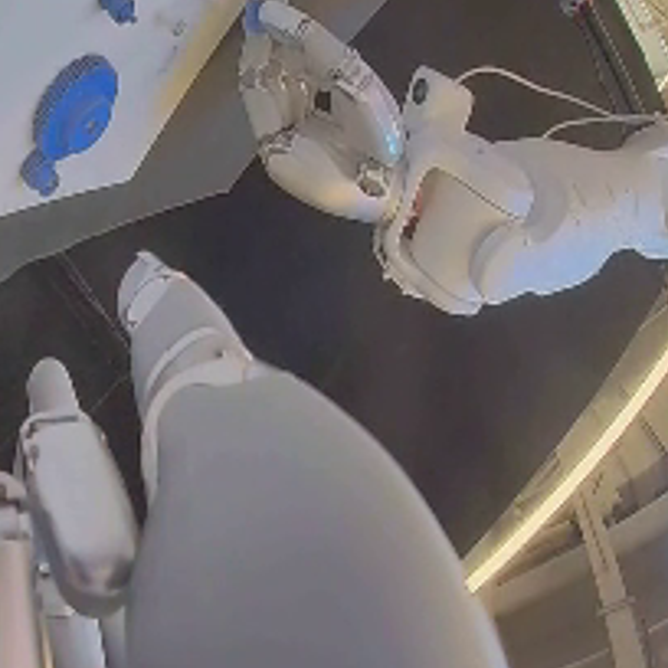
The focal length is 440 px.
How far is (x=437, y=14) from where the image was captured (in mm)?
680

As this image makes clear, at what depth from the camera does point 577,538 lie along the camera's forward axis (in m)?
2.62

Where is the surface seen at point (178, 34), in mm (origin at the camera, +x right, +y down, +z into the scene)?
(-99, -180, 288)

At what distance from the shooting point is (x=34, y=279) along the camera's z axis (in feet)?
2.69

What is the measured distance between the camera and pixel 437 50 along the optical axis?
0.70 meters

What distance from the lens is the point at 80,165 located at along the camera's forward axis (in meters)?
0.30

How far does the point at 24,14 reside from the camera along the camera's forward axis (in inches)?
6.00

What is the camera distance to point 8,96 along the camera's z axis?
0.18 metres

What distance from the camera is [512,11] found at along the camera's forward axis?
676 millimetres

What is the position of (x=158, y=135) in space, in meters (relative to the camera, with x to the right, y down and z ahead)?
(-0.157, -0.158, 0.390)

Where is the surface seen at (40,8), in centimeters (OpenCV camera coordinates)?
(-12.3, -13.2, 15.9)

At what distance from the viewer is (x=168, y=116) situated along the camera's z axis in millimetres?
374

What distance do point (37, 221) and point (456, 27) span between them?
2.208ft
